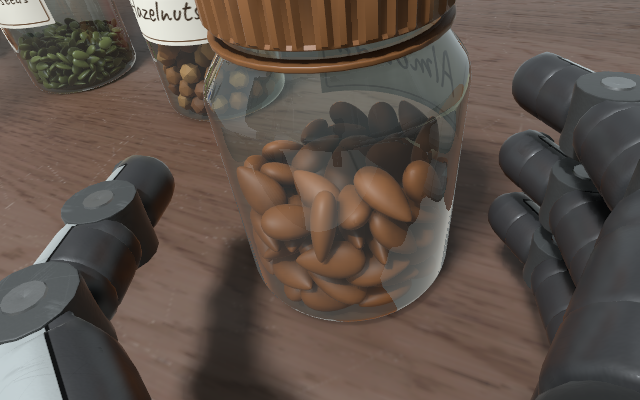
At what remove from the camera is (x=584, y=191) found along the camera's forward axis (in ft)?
0.332

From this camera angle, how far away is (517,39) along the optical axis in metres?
0.313

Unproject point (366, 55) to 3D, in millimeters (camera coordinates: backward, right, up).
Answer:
(-94, 10, 32)

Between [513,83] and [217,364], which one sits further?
[217,364]

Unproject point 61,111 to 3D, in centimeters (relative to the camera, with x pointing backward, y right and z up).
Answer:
(-30.4, -18.4, 6.3)

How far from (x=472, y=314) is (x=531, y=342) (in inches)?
0.80

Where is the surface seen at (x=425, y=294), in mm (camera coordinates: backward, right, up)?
(-162, 40, -36)

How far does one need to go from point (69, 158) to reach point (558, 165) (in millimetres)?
259

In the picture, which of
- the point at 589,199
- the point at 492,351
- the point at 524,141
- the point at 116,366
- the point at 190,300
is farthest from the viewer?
the point at 190,300

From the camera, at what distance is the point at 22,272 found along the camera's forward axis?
0.093 m

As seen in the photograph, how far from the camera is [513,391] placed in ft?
0.437

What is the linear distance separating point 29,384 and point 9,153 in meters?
0.255

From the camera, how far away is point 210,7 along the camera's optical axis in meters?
0.098

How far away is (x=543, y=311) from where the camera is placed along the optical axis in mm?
111

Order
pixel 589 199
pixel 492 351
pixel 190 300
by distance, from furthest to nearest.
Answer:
pixel 190 300 → pixel 492 351 → pixel 589 199

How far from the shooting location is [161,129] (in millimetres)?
271

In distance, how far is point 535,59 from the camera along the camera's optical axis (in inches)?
4.37

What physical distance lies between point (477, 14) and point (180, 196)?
288 millimetres

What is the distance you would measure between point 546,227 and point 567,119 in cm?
3.0

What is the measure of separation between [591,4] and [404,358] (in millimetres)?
350

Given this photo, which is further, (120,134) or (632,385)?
(120,134)

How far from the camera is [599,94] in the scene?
90 millimetres
